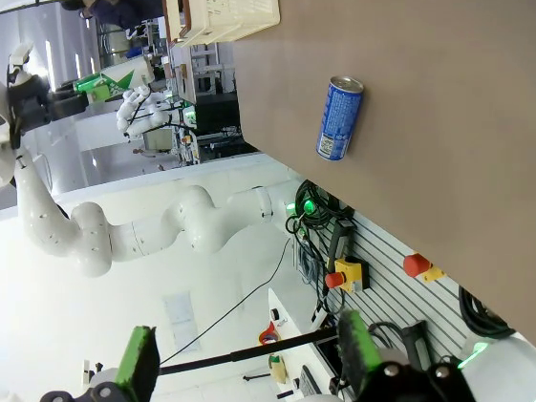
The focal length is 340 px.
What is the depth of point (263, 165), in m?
2.003
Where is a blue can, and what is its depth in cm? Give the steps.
Position in the image: (339, 116)
Endpoints: (323, 114), (356, 123)
Span in the image = √((356 − 323)² + (123 − 114)²) = 34 px
True span ≈ 5.2 cm
Distance from the camera = focal length × true span ÷ span in the image = 340 × 5.2 ÷ 34 = 52.0 cm
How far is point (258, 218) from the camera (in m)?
1.010
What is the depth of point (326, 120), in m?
0.514
